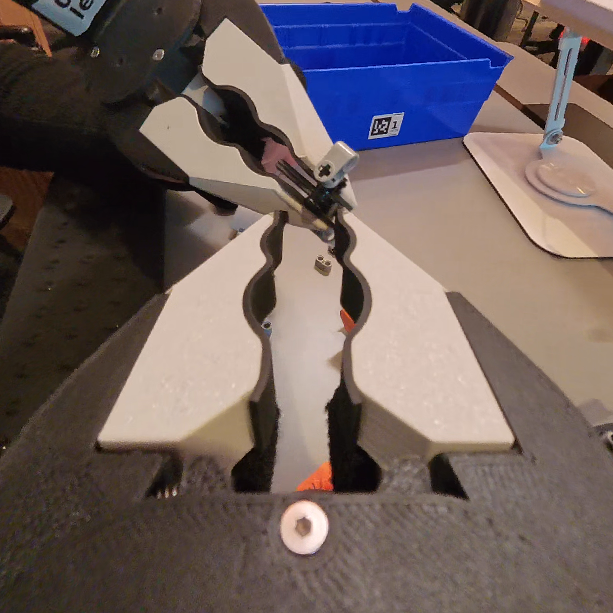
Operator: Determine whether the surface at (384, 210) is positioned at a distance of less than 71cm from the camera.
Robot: yes
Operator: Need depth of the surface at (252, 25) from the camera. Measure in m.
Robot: 0.154m
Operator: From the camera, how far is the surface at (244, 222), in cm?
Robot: 34.4cm
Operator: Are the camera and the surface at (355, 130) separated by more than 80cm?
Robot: no
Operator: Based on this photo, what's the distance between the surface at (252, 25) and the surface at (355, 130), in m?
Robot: 0.282m
